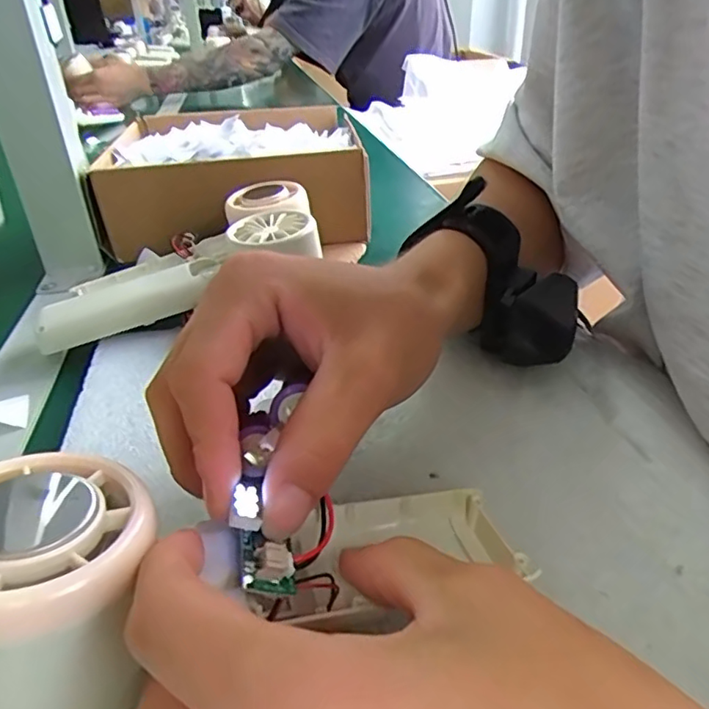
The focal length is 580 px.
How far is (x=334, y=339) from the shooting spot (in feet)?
0.586

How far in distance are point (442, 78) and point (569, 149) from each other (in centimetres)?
161.5

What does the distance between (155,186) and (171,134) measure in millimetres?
86

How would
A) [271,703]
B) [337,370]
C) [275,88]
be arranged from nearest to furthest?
[271,703] < [337,370] < [275,88]

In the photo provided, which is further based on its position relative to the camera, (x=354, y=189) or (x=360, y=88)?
(x=360, y=88)

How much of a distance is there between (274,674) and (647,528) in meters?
0.157

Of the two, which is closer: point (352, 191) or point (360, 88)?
point (352, 191)

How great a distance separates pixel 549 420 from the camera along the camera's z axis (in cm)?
25.7

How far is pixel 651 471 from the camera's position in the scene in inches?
8.74

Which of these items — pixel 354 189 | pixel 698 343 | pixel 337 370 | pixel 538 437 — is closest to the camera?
pixel 337 370

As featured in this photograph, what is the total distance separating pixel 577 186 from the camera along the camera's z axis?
27.2 cm

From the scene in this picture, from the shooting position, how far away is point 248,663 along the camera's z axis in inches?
3.85

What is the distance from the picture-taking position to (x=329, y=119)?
23.43 inches

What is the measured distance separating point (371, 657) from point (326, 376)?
0.089 meters

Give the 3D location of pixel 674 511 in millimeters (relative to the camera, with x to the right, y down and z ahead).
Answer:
(114, 56, 206)

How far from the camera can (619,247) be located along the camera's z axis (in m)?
0.268

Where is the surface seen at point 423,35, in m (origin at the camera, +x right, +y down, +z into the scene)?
(0.150, -0.699, 1.265)

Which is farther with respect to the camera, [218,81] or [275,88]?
[275,88]

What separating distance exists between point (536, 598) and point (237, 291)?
0.376 feet

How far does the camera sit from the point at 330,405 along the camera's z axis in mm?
169

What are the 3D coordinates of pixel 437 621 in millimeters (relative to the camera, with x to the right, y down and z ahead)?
(17, 53, 115)

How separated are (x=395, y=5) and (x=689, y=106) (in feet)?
3.890

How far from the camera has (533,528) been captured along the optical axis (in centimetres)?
20.5
